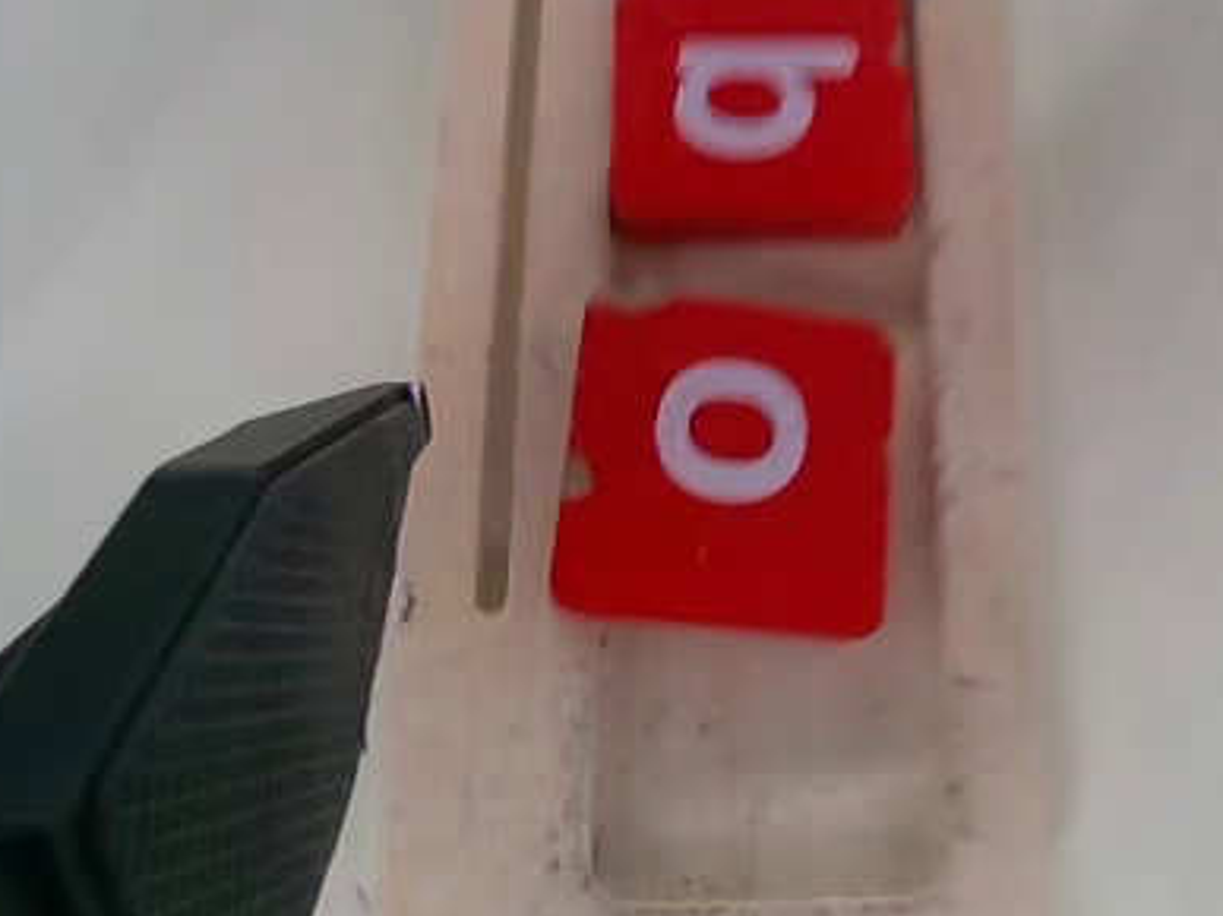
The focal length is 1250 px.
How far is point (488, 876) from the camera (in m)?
0.117
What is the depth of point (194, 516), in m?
0.069
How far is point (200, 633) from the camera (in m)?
0.064
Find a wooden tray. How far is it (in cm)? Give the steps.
Pixel: (611, 794)
Edge pixels: (431, 266), (1012, 266)
Apparent size = 1012 - 431 = 581 px
True size: about 6.3 cm
Distance from the camera = focal length * true size / apparent size = 1250 * 6.3 / 581 = 13.6 cm
